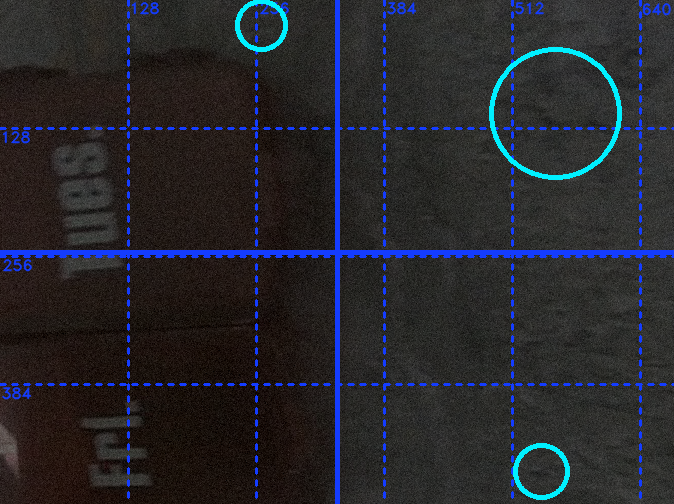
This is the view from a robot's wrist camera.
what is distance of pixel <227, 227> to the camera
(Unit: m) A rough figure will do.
0.09m
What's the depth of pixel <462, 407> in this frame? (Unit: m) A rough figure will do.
0.11m
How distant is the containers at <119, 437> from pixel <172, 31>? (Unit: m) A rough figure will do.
0.05m
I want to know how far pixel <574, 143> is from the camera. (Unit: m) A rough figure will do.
0.10m
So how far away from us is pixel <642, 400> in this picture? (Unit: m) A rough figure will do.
0.11m
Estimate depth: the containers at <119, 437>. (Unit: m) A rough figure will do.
0.09m
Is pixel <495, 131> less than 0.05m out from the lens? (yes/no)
No
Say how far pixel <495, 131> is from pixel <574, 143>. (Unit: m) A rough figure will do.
0.01m
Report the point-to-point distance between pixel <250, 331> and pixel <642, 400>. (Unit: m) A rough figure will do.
0.06m
